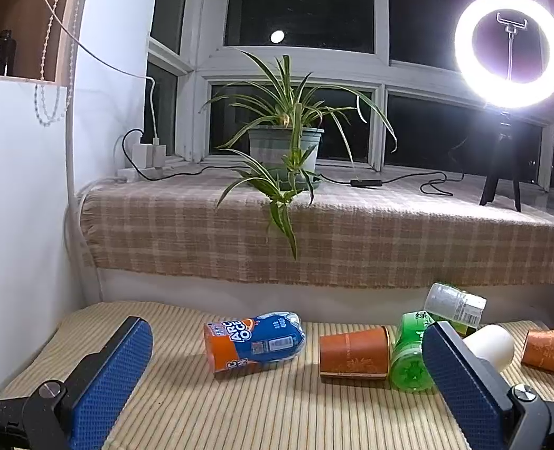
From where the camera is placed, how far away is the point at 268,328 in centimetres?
39.9

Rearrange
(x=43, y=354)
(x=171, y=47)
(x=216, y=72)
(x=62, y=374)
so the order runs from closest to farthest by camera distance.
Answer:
(x=62, y=374), (x=43, y=354), (x=171, y=47), (x=216, y=72)

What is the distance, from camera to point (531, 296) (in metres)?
0.511

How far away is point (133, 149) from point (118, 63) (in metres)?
0.208

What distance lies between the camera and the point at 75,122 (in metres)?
0.495

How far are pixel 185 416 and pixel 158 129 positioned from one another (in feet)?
3.340

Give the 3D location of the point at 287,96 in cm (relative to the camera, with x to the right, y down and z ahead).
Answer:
(1.9, -24.7, 59.4)

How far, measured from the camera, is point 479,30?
0.522m

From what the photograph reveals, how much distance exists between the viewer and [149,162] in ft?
2.317

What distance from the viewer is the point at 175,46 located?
1.074m

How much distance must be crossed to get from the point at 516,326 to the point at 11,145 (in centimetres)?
91.2

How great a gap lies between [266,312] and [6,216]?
0.459m

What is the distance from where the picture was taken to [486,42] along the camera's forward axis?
1.708 feet

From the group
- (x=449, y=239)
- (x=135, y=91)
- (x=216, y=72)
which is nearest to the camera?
(x=449, y=239)

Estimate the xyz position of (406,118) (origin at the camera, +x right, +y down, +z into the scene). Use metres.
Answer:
(0.520, -0.434, 1.193)

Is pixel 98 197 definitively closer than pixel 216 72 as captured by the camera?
Yes

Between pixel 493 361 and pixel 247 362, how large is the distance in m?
0.316

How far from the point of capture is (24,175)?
0.390m

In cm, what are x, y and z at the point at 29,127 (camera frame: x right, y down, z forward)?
(-38.9, -15.4, 38.5)

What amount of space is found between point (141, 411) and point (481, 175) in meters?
1.482

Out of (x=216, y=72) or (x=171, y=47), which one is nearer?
(x=171, y=47)

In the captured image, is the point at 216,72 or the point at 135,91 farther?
the point at 216,72

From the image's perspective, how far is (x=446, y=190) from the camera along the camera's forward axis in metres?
0.725
